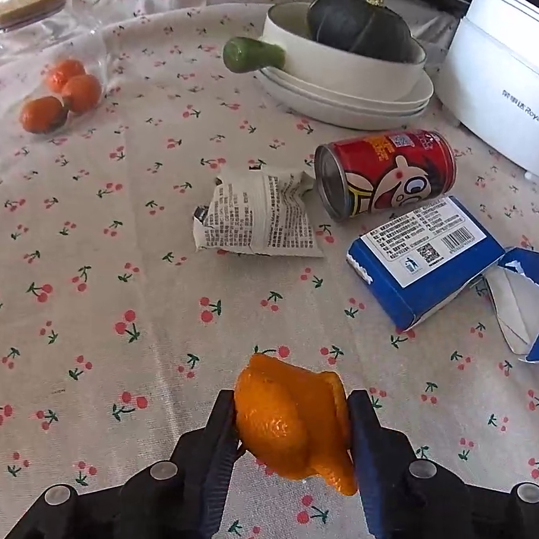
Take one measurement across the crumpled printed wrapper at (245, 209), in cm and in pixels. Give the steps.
True size ≈ 6.3 cm
Opposite edges: (199, 208), (306, 211)
Size in pixels = √((306 - 199)² + (211 - 208)²) = 107 px
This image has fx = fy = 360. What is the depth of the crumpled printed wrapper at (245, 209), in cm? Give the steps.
Distance from the camera = focal length · true size / size in pixels = 360 · 6.3 / 107 = 21.2 cm
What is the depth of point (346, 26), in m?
0.23
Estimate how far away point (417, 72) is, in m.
0.25
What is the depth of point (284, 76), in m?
0.25
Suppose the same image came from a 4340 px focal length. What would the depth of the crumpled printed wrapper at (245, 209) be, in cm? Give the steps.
Distance from the camera = focal length · true size / size in pixels = 4340 · 6.3 / 107 = 255.5 cm
